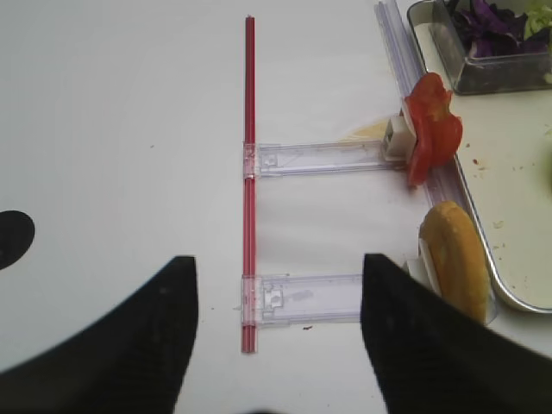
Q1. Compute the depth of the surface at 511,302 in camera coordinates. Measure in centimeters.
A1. ~30.7 cm

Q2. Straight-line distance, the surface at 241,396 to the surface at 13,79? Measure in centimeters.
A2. ~43.7 cm

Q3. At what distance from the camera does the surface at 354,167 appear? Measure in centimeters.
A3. ~39.9 cm

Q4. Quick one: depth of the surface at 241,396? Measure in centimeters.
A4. ~29.9 cm

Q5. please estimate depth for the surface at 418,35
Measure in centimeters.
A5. ~49.4 cm

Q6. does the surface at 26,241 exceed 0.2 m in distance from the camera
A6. yes

